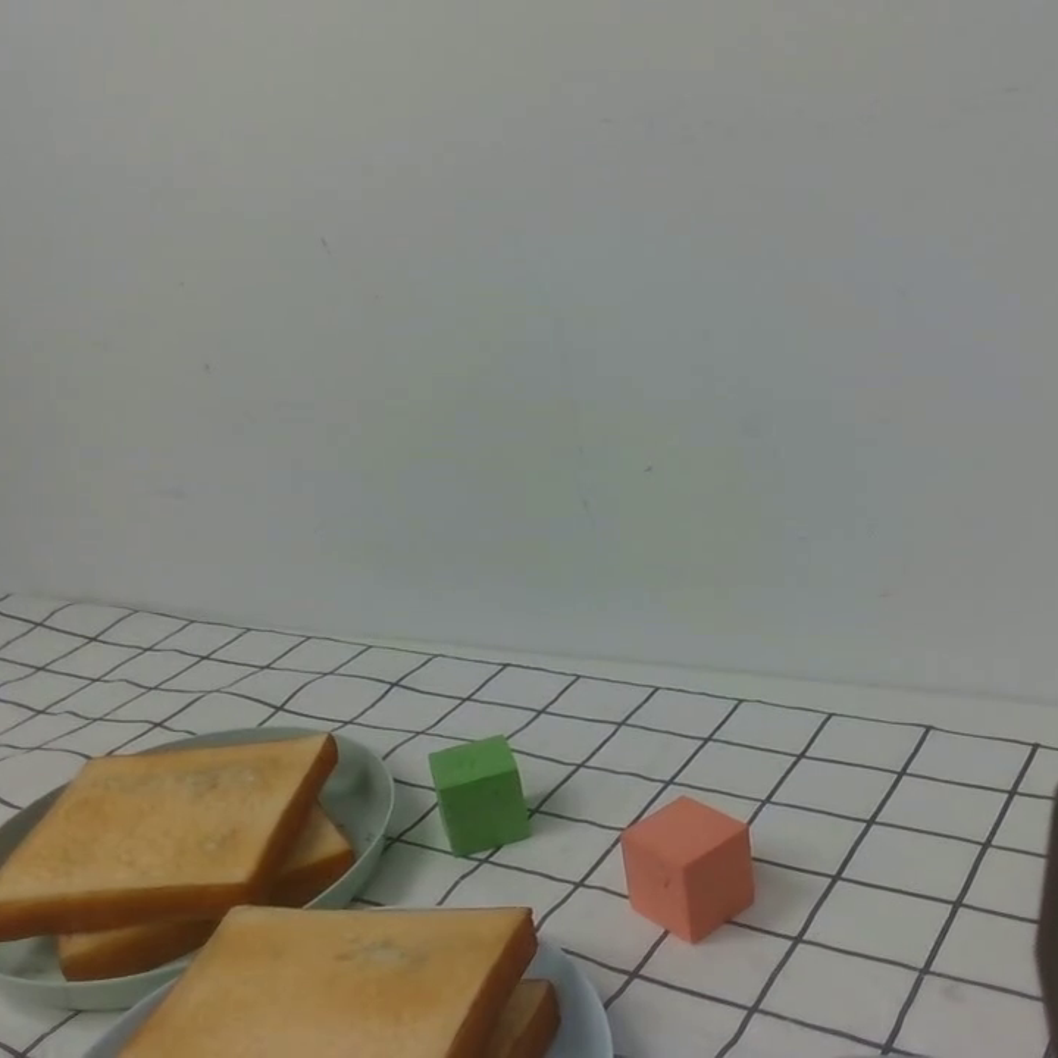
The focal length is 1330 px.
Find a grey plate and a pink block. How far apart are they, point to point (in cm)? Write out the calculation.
Grey plate: pixel (18, 964), depth ~ 52.9 cm
Pink block: pixel (685, 847), depth ~ 50.4 cm
Difference across the image ~ 26.7 cm
Depth difference = 52.9 - 50.4 = 2.5 cm
Distance = sqrt(difference across the image**2 + depth difference**2) = sqrt(26.7**2 + 2.5**2) = 26.8 cm
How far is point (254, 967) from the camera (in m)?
0.45
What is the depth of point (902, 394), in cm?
60.9
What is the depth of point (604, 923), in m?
0.52
